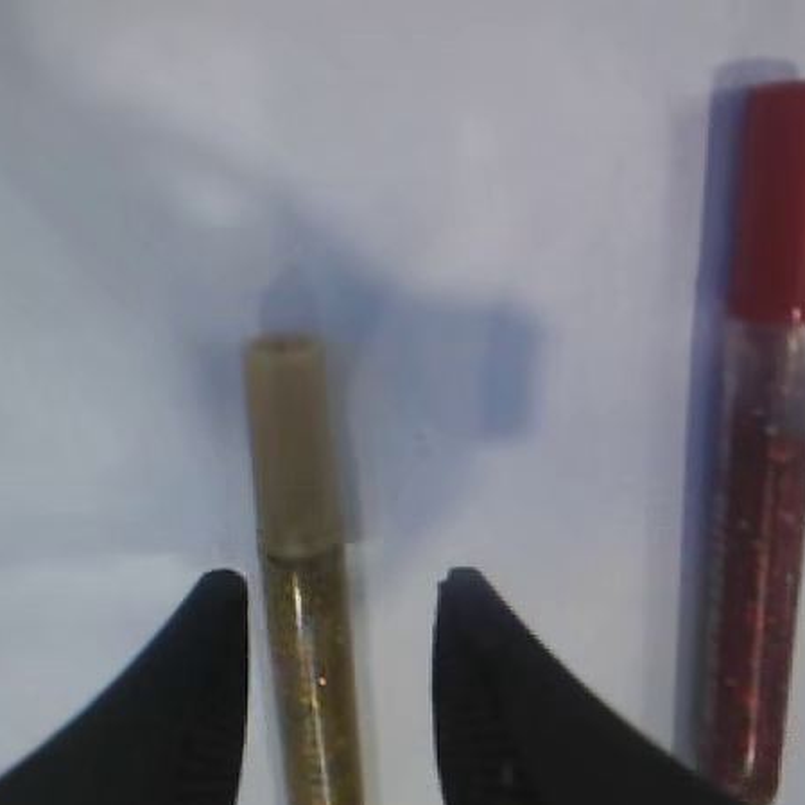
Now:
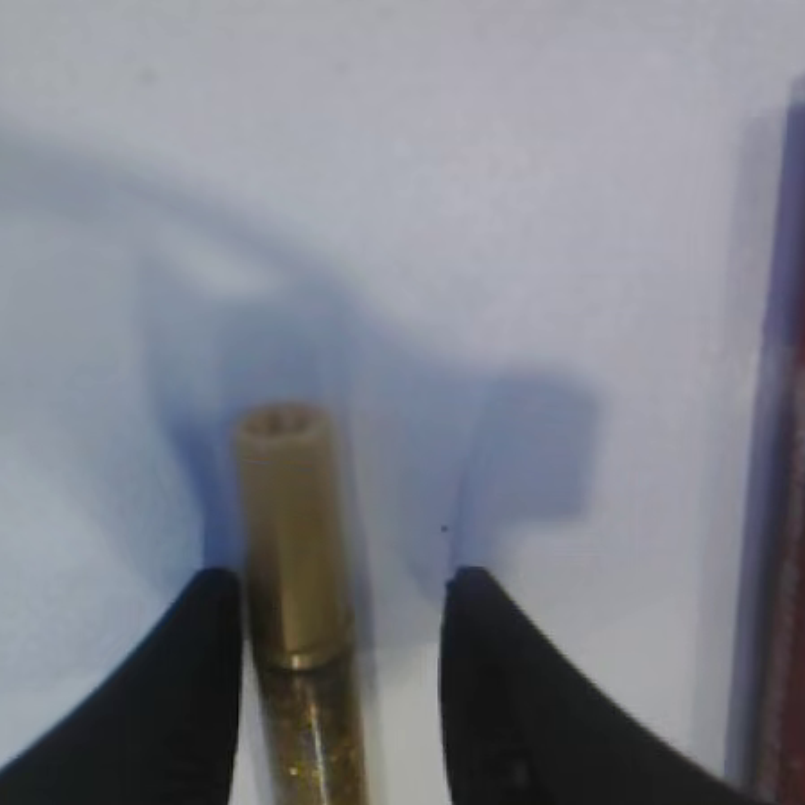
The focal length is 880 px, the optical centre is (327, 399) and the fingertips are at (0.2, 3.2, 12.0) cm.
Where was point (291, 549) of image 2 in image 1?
[288, 452]
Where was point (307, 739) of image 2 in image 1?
[301, 622]
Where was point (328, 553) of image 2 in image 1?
[321, 458]
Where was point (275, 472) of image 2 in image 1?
[276, 384]
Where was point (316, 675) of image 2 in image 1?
[310, 564]
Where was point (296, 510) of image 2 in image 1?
[294, 417]
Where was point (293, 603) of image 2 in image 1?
[290, 499]
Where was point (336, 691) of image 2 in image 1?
[327, 579]
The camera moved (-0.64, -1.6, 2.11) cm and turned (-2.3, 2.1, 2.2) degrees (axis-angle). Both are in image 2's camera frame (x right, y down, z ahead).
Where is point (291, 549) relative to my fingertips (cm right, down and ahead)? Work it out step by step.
In image 1: (288, 452)
Lens distortion: small
Corrected for the turn = (288, 452) rotated by (2.3, -2.1, -2.2) degrees = (257, 419)
Disparity in y = 419 - 549 = -130 px
Pixels from centre = 419 - 399 = 20 px
Depth = (focal length · move down - pixels from centre · move ahead) / disparity = (880 · (-1.6) - 20 · 2.11) / (-130) = (-1408 - 42.2) / (-130) = -1450.2 / (-130) = 11.2 cm
Right of the camera = (x - centre x) · depth / focal length = (291 - 327) · 11.2 / 880 = -0.5 cm
Down from the camera = (y - centre y) · depth / focal length = (549 - 399) · 11.2 / 880 = 1.9 cm
From the fingertips = (right, down, depth) - fingertips = (-0.5, 1.9, 11.2) - (0.2, 3.2, 12.0) = (-0.7, -1.3, -0.8) cm
Between the fingers? maybe
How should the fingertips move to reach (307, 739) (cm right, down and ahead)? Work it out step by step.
In image 1: (301, 622)
Lens distortion: small
Corrected for the turn = (301, 622) rotated by (2.3, -2.1, -2.2) degrees = (277, 587)
Disparity in y = 587 - 739 = -152 px
Pixels from centre = 587 - 399 = 188 px
Depth = (focal length · move down - pixels from centre · move ahead) / disparity = (880 · (-1.6) - 188 · 2.11) / (-152) = (-1408 - 396.68) / (-152) = -1804.68 / (-152) = 11.9 cm
Right of the camera = (x - centre x) · depth / focal length = (307 - 327) · 11.9 / 880 = -0.3 cm
Down from the camera = (y - centre y) · depth / focal length = (739 - 399) · 11.9 / 880 = 4.6 cm
From the fingertips = (right, down, depth) - fingertips = (-0.3, 4.6, 11.9) - (0.2, 3.2, 12.0) = (-0.5, 1.4, -0.1) cm
Between the fingers? maybe
